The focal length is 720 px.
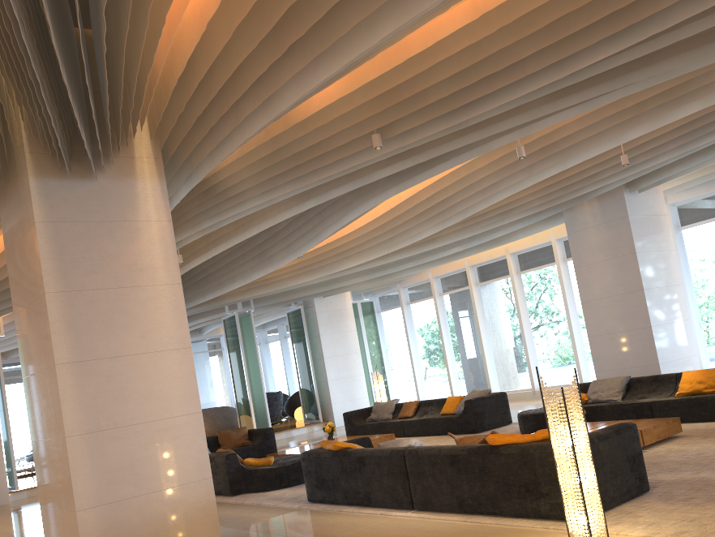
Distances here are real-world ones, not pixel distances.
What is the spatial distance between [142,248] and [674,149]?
23.6ft

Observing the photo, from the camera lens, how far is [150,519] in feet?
20.7

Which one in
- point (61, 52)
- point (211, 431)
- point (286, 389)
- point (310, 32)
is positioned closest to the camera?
point (61, 52)

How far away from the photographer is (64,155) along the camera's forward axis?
608cm

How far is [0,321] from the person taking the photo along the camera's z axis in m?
15.2

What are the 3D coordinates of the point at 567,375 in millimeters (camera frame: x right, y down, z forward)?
(4786, 2433, 16212)

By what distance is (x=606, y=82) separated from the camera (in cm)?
671

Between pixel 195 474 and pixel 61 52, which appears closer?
pixel 61 52

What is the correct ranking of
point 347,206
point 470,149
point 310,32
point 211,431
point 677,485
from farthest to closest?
point 211,431 → point 347,206 → point 470,149 → point 677,485 → point 310,32

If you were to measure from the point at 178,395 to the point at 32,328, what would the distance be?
1.45 m

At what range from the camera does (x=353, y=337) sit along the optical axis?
1996cm

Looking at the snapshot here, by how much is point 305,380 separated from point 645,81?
14.4m

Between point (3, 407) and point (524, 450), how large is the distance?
12864 millimetres

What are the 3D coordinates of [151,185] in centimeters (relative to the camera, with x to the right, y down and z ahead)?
(-199, -80, 704)

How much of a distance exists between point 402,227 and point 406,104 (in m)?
5.98

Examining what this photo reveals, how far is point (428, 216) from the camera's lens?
11998 mm

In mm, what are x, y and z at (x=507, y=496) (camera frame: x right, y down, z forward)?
(1189, 1804, 5568)

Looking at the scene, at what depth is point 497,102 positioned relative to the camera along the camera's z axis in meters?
6.57

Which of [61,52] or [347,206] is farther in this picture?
[347,206]

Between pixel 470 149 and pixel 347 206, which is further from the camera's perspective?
pixel 347 206

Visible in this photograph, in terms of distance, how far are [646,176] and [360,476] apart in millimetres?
7330

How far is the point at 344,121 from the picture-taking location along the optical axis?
722 centimetres

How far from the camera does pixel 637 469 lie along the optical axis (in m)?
5.53
